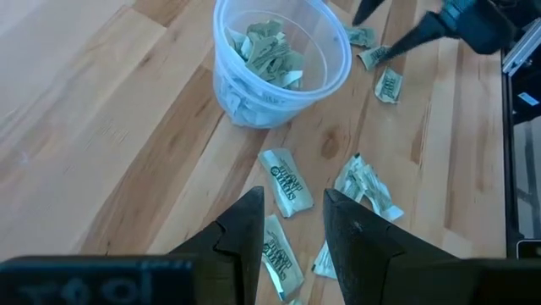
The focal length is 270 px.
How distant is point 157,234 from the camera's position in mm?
202

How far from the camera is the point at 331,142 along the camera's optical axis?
11.22 inches

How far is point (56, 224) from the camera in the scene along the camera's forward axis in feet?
0.600

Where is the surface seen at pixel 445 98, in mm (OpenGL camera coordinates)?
(240, 78, -377)

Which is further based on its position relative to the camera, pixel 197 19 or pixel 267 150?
pixel 197 19

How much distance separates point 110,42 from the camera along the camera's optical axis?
239 mm

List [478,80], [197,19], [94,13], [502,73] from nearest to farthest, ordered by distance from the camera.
[94,13] < [197,19] < [478,80] < [502,73]

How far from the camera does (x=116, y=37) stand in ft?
0.796

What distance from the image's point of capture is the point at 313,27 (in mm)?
227

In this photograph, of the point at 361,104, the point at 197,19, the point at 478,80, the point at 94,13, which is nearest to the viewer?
the point at 94,13

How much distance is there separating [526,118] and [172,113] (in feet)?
2.565

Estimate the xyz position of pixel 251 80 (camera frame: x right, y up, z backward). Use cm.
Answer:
(-1.3, 4.7, -17.5)

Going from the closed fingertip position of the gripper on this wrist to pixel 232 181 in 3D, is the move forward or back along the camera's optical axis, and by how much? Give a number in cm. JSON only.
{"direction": "forward", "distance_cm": 12.5}

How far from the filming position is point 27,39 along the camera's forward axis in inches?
8.52

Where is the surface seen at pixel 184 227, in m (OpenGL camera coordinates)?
(-0.067, -0.055, -0.210)

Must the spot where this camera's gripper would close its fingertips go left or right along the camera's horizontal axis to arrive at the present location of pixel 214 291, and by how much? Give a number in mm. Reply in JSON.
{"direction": "left", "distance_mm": 20}

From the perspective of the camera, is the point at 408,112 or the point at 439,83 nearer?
the point at 408,112

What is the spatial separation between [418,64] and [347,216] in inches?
14.94

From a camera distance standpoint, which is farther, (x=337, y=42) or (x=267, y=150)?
(x=267, y=150)

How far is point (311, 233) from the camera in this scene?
24.3 cm

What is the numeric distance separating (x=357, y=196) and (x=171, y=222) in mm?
172

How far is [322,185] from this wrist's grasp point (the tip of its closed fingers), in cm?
15.9

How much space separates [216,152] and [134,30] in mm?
138

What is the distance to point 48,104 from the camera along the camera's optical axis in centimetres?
20.6

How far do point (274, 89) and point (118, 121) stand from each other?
133 millimetres

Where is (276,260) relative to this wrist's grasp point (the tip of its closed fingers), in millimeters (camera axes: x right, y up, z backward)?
(-6, -66, -111)

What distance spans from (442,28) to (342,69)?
12.7 cm
